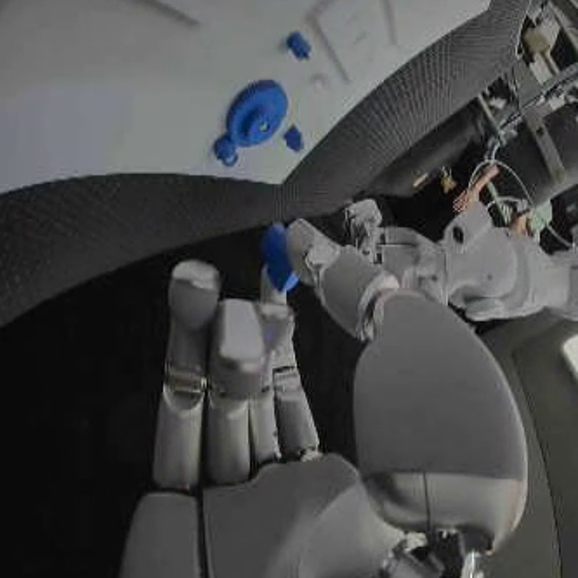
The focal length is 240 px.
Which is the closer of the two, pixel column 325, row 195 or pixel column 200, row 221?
Pixel column 200, row 221

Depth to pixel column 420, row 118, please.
432mm

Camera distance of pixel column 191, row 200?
270mm

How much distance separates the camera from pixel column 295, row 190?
441mm

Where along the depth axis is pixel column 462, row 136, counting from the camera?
1012mm

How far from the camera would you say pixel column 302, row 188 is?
450mm

